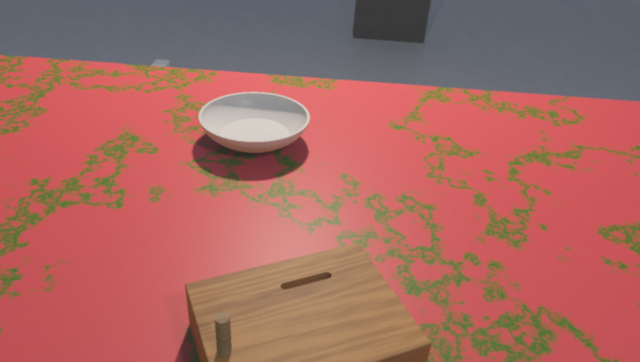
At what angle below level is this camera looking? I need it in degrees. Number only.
33
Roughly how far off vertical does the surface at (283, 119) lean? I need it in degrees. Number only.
53
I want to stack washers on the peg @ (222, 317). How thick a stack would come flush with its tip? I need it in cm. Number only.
3
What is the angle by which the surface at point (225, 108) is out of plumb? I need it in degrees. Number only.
39
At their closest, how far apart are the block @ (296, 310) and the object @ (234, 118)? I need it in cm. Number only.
18
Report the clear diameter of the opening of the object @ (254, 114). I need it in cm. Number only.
11
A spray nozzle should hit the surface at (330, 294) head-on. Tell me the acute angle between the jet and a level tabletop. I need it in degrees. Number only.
90
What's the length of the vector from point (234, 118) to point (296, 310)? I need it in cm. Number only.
33
